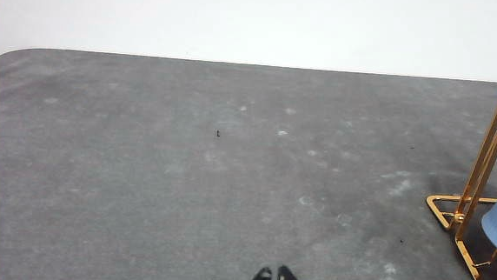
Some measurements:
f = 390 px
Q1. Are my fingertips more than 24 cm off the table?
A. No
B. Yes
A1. A

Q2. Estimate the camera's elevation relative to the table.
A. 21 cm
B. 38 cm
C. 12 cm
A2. A

